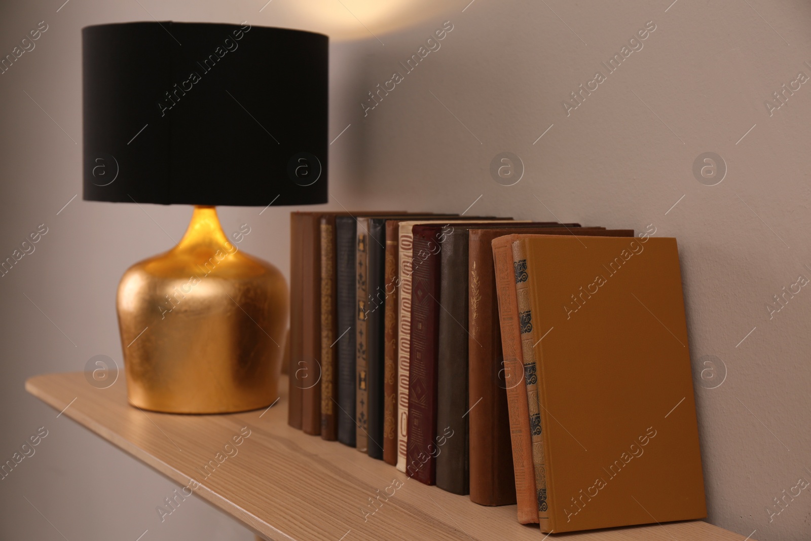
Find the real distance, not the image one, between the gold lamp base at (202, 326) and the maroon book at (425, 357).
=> 30.5 cm
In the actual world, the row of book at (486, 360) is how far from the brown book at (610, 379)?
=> 9.5 cm
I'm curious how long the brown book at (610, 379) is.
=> 21.5 cm
